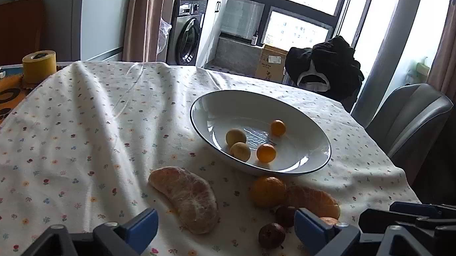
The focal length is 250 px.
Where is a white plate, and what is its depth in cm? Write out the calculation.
Location: (303, 149)
Endpoints: (190, 110), (329, 159)
Span in the image = √((329 − 190)² + (159 − 110)²) = 147 px
True span ≈ 20.2 cm
Distance from the camera = focal length × true span ÷ span in the image = 250 × 20.2 ÷ 147 = 34.4 cm
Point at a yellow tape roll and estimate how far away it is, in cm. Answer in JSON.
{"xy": [40, 64], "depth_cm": 37.1}
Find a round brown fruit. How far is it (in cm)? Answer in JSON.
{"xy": [272, 235], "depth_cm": 22.5}
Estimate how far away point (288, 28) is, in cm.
262.6
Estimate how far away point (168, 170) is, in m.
0.26
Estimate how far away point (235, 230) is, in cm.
24.2
